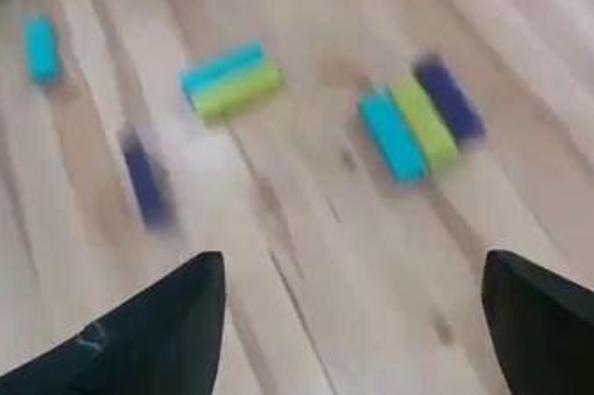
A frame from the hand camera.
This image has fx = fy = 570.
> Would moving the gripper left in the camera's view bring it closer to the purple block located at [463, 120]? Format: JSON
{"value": "no"}
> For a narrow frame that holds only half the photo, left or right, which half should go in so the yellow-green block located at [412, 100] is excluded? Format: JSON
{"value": "left"}
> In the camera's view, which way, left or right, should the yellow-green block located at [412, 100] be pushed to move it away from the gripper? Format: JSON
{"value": "right"}
